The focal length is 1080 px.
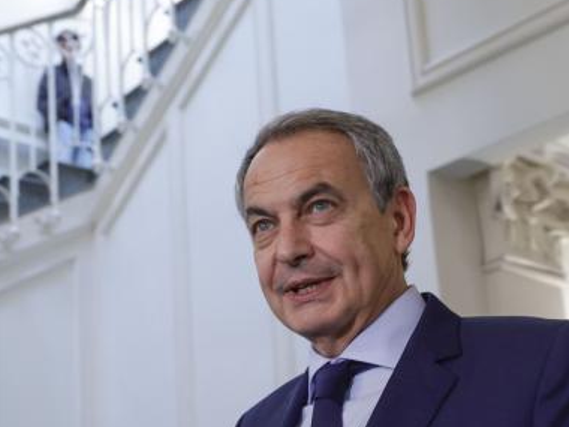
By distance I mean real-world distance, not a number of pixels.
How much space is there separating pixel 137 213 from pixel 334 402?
14.9 feet

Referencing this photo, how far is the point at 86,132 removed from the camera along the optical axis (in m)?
7.23

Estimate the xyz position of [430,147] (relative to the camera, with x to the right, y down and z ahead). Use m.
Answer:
(0.51, -0.23, 3.84)

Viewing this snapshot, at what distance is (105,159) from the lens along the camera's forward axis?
635 cm

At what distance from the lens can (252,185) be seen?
1.57 metres

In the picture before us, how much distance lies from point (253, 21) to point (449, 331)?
391 cm

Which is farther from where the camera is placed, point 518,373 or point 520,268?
point 520,268

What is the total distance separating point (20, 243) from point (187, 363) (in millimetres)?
1388

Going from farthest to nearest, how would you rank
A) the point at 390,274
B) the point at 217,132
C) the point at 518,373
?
1. the point at 217,132
2. the point at 390,274
3. the point at 518,373

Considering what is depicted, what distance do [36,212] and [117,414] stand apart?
48.8 inches

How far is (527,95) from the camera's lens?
3.53 m

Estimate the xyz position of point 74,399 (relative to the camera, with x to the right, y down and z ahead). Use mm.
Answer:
(-1144, 1009, 5807)

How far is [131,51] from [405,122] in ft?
8.60

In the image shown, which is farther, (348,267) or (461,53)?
(461,53)

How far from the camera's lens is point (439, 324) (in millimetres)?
1422

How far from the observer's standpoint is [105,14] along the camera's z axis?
6621 millimetres

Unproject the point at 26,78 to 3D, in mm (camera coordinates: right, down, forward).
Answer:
(-2117, -1099, 8904)

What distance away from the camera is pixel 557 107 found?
3421 mm

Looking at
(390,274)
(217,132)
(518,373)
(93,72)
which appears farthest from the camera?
(93,72)

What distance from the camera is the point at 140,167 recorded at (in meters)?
5.94

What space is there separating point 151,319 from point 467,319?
4.22m

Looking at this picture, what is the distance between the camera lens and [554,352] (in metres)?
1.28
